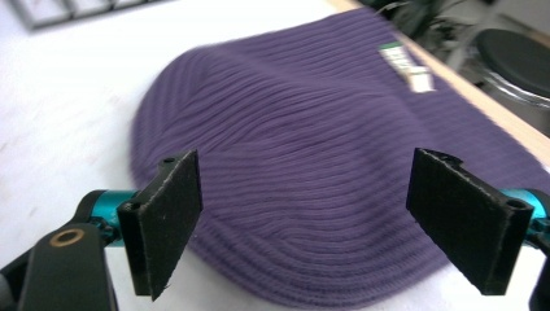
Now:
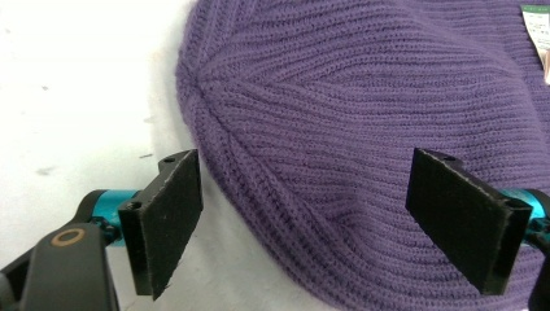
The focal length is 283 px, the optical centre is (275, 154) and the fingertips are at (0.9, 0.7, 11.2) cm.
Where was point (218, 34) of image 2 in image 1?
[153, 135]
